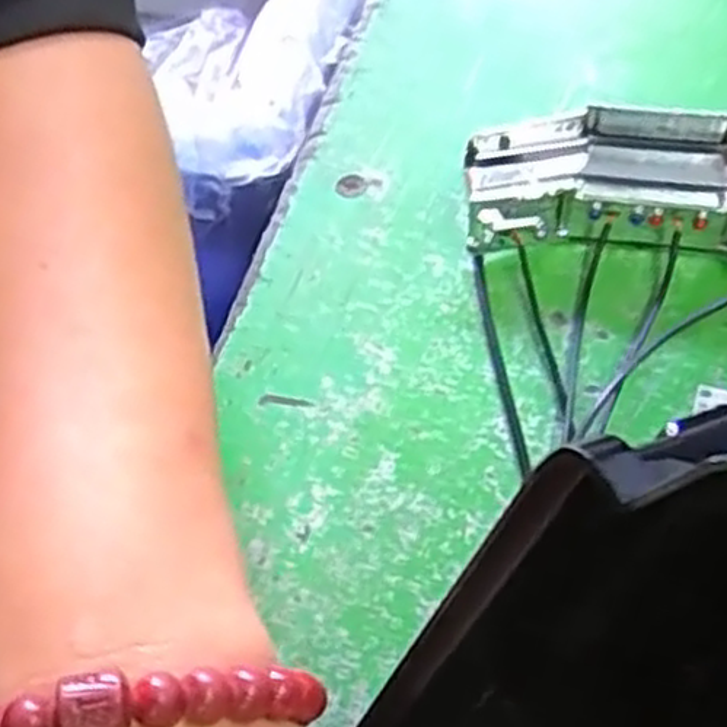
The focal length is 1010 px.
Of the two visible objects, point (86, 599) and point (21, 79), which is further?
point (21, 79)

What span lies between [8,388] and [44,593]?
4.2cm

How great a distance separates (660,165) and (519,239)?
0.044m

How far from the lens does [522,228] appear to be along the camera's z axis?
0.288 m

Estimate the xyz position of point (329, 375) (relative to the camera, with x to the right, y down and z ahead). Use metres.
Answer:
(-0.009, 0.004, 0.275)

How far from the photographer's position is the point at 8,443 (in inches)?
6.65

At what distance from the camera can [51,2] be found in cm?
22.8

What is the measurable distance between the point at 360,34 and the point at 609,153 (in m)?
0.111

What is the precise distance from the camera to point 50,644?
0.147 meters

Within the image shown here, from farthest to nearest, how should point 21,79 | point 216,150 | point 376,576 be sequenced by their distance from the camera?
point 216,150, point 376,576, point 21,79

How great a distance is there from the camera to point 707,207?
0.930ft

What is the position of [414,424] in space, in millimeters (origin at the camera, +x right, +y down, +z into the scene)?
(13, 16, 264)

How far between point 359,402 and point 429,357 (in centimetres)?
2.4

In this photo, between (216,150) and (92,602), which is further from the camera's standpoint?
(216,150)

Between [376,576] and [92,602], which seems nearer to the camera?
[92,602]

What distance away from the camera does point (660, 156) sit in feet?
0.948

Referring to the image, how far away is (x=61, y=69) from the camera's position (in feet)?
0.731

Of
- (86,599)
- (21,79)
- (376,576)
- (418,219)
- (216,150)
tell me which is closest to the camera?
(86,599)

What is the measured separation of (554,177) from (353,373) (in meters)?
0.079

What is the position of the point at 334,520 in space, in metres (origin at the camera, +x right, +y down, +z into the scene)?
(-0.008, 0.040, 0.249)

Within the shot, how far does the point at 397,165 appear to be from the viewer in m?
0.317

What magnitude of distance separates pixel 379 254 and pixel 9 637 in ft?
0.580

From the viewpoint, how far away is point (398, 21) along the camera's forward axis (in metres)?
0.356
